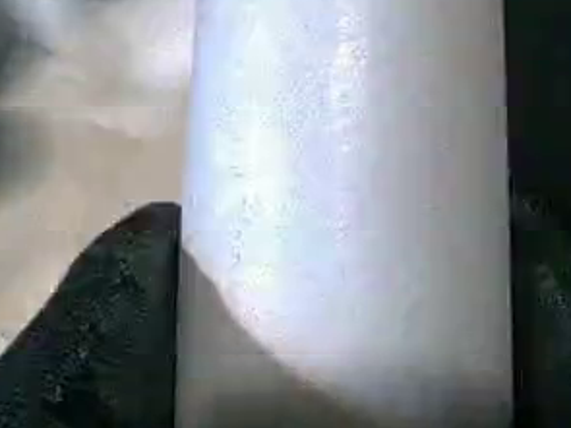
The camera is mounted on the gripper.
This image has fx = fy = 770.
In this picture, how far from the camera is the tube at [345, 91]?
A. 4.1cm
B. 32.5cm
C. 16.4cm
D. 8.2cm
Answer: D
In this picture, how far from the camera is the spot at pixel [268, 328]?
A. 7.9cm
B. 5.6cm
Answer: A
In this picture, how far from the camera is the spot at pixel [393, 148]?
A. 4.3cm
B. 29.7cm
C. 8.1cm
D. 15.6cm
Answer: C
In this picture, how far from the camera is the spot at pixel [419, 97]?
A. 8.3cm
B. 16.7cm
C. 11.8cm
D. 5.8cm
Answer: A
